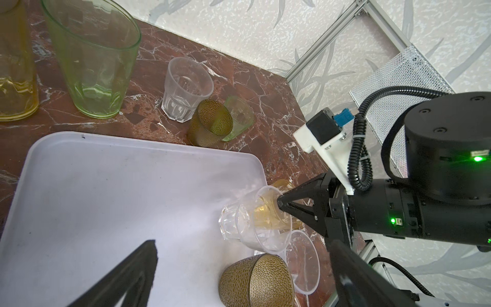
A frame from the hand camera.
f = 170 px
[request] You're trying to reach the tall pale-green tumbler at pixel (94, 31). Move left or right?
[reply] Left.
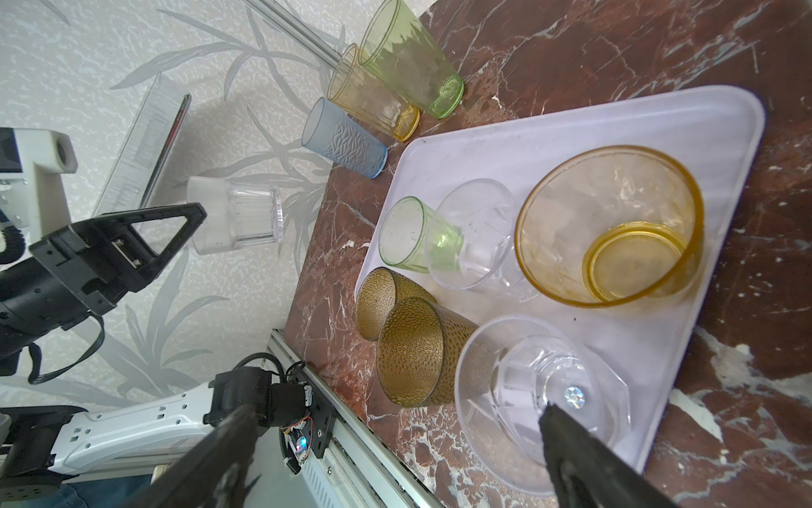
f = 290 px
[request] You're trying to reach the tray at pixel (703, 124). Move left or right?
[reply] Right.
